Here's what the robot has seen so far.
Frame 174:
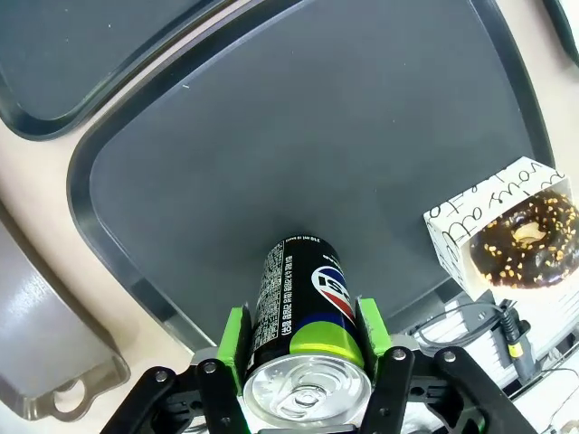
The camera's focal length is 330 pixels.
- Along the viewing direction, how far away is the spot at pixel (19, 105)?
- 17.5 centimeters
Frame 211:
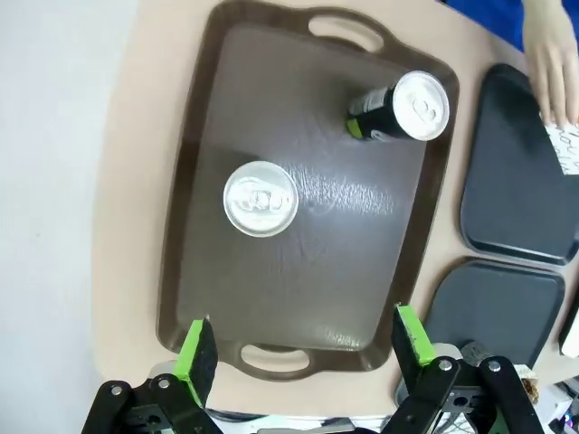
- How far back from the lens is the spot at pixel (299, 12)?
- 28.8 centimeters
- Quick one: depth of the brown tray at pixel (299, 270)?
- 36.9 centimeters
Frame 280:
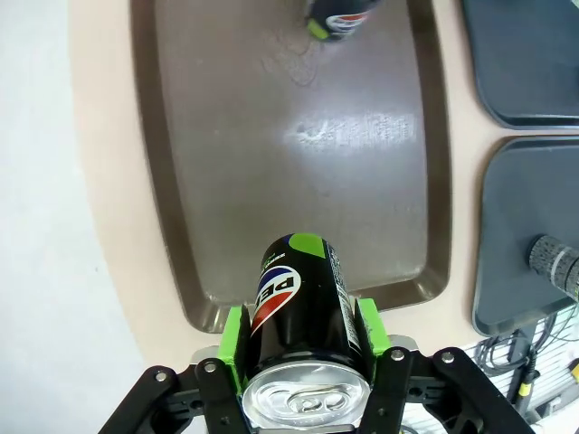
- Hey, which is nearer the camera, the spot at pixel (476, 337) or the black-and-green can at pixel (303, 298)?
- the black-and-green can at pixel (303, 298)
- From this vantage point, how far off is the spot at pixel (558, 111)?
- 29.8 centimeters
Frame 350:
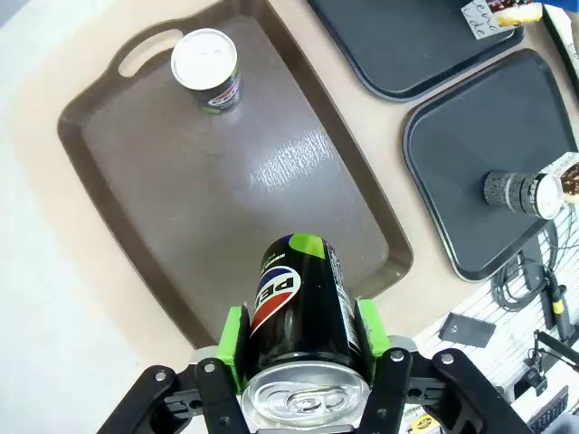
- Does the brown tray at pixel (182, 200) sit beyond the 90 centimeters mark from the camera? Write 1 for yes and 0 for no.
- 0
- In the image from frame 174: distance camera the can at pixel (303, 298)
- 14.1 centimeters
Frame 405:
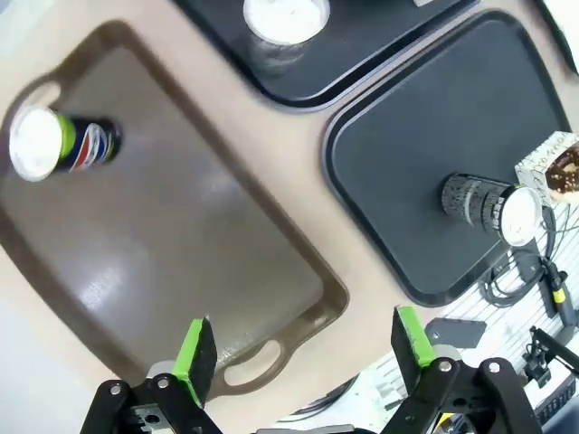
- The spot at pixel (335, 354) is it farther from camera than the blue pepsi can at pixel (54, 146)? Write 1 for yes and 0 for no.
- 1
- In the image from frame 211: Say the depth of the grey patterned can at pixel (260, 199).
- 22.6 centimeters
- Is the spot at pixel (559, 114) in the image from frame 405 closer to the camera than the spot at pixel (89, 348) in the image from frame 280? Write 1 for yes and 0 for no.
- 1
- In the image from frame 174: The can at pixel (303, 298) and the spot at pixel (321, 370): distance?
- 3.8 centimeters
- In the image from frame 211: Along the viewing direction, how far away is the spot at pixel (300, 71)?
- 32.1 centimeters
